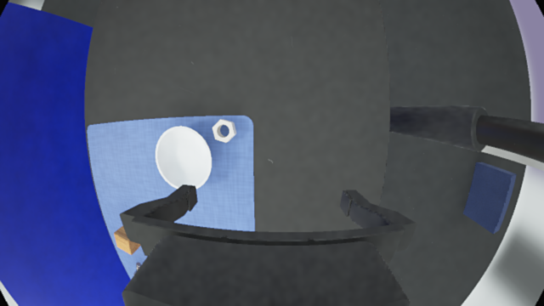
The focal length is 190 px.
jaw tip to the nut distance (centimeters): 14.0
the bowl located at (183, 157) lateral offset from jaws (centimeters): left: 12.4
remaining gripper advance to the block (centimeters): 8.9
lateral gap from the fingertips to the block (centimeters): left: 27.3
